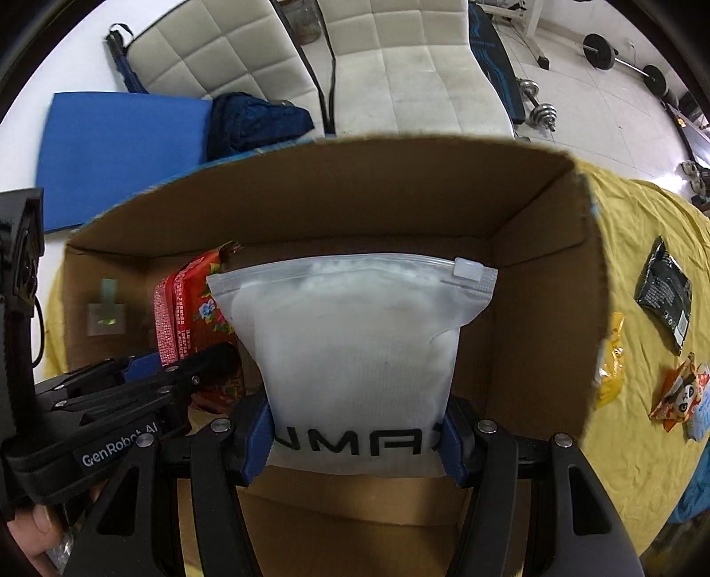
Compute the depth of the red snack packet at 186,310 in camera coordinates. [m] Roughly 0.122 meters.
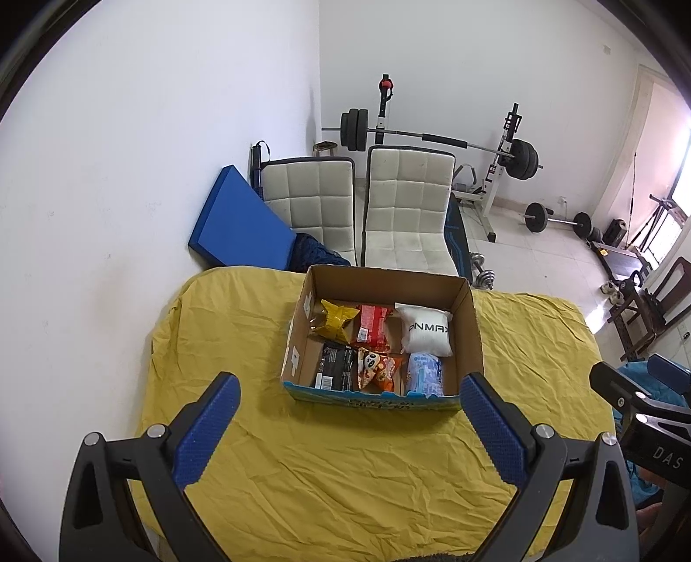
Compute the depth of the cardboard box at 471,330 in camera coordinates. [m] Roughly 0.470 meters.
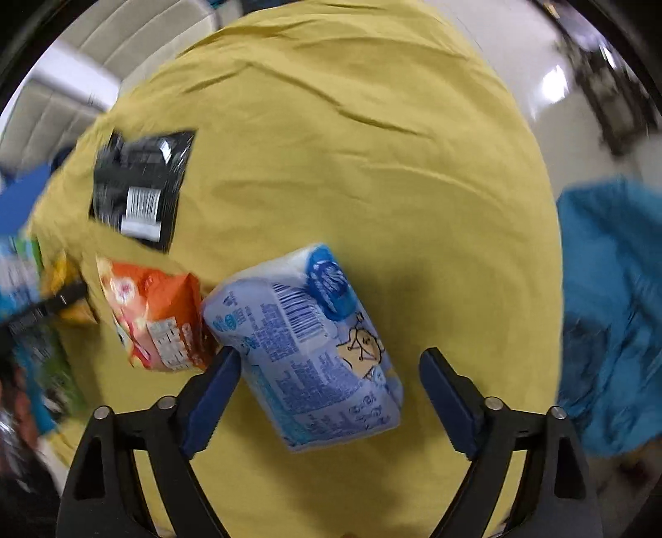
Compute the depth of the orange snack bag at 157,318 in camera coordinates. [m] Roughly 0.106 meters.
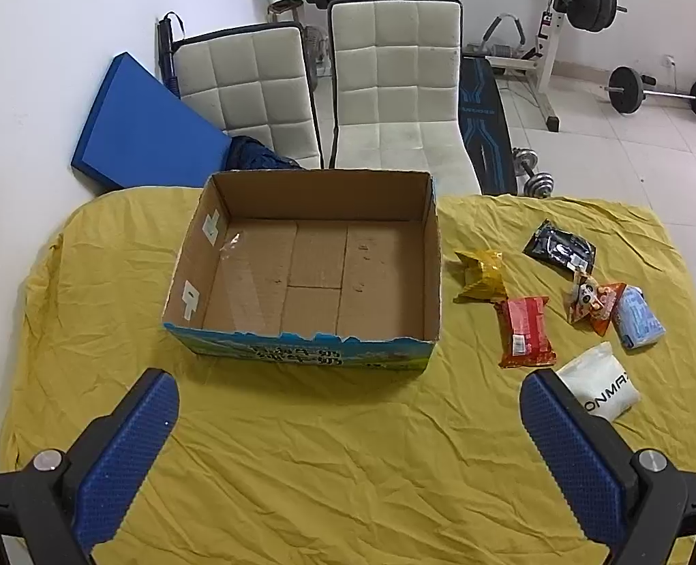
Compute the depth of the desk at 344,466 in camera coordinates. [m] Roughly 0.491 meters.
